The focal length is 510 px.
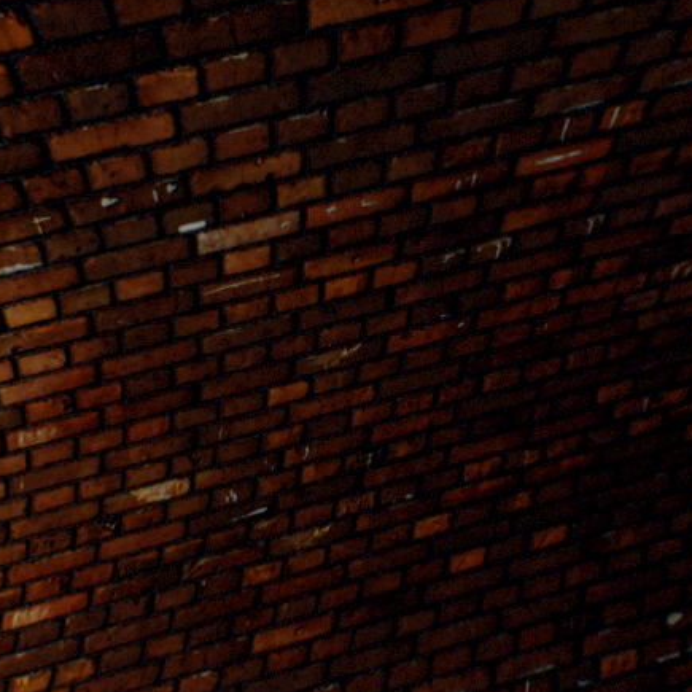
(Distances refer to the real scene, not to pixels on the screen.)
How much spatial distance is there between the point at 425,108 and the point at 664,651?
7.19 ft

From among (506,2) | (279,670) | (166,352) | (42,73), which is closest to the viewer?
(42,73)

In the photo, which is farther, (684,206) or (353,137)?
(684,206)

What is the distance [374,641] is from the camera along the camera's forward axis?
2.02 meters

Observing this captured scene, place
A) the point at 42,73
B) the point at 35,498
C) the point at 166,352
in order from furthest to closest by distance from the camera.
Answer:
the point at 35,498 → the point at 166,352 → the point at 42,73

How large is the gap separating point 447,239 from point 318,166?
0.52 metres

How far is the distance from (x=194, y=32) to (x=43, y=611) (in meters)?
2.08

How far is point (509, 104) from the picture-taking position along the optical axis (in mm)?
1518

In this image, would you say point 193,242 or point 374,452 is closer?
point 193,242

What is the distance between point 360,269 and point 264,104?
0.61 meters

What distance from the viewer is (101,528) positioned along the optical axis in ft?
6.33

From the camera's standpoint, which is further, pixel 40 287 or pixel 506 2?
pixel 40 287

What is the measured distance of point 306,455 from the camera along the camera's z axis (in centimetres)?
198

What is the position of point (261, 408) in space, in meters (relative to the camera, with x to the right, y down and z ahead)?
(-0.32, 0.23, 1.90)

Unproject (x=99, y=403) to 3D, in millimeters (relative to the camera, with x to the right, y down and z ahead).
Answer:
(-876, 201, 1782)

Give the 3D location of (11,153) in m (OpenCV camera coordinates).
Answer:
(-0.87, -0.50, 1.28)

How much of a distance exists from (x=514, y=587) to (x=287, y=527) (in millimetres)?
940

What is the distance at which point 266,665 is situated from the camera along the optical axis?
1.99m

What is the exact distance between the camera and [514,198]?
5.63 feet

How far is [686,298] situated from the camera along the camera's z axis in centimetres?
204

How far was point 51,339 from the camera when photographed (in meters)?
1.64

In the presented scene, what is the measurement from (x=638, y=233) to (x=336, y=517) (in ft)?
5.13

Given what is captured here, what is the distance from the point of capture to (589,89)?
1.55m
